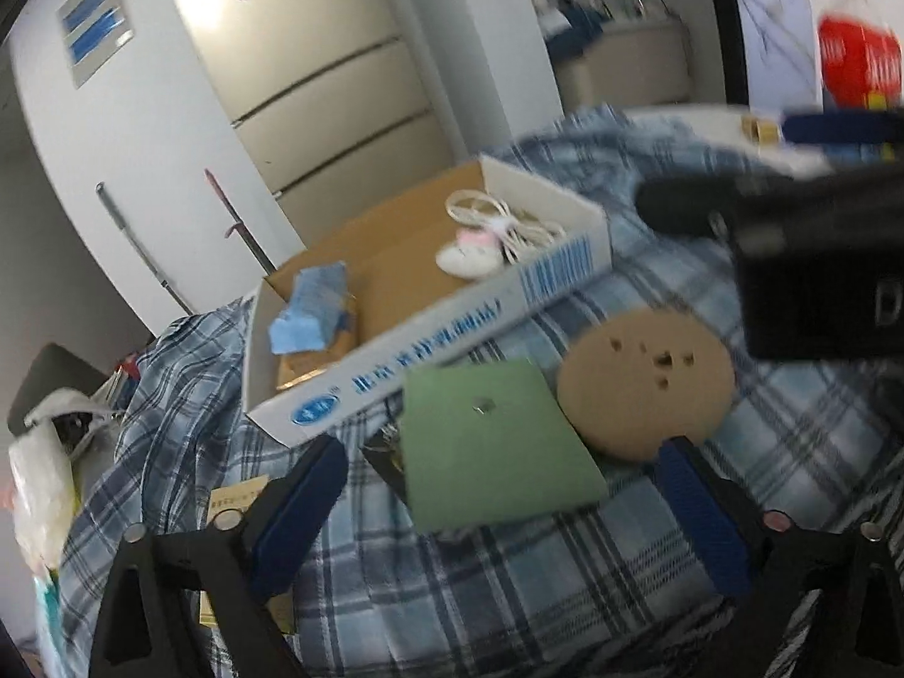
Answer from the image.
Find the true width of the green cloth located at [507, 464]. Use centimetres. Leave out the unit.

6.8

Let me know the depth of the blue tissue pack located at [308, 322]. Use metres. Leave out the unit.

0.217

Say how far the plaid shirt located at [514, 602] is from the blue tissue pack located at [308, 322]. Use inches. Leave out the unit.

7.5

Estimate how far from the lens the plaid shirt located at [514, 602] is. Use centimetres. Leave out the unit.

12.1

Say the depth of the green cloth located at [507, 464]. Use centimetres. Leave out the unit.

13.4

